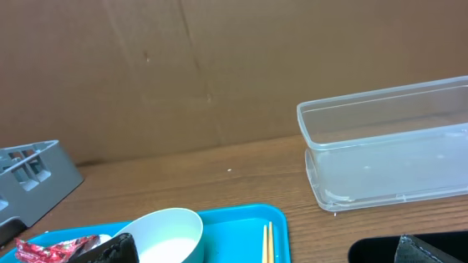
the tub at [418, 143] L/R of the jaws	right
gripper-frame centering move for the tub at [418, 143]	right: 7.3in, down: 2.3in
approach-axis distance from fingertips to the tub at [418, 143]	9.2in
